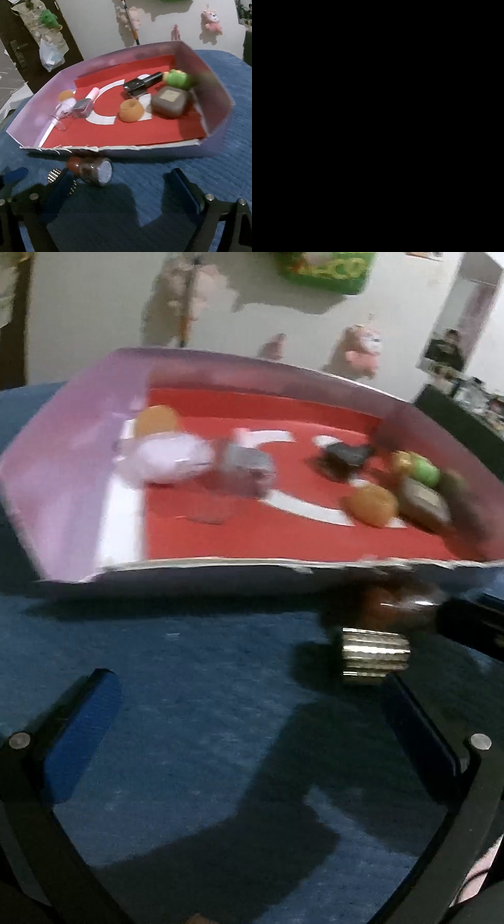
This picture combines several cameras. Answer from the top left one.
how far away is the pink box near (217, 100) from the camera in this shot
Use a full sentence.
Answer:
From the viewpoint of this photo, the pink box near (217, 100) is 10 cm away.
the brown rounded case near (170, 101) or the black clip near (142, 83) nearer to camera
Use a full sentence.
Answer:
The nearer to the camera, of the brown rounded case near (170, 101) and the black clip near (142, 83), is the brown rounded case.
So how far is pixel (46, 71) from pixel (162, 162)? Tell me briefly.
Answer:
The straight-line distance between pixel (46, 71) and pixel (162, 162) is 115 cm.
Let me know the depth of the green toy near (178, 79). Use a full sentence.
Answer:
The distance between the lens and the green toy near (178, 79) is 17 cm.
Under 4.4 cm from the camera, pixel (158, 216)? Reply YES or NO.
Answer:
NO.
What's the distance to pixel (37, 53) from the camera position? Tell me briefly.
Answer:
The distance between the lens and pixel (37, 53) is 78 cm.
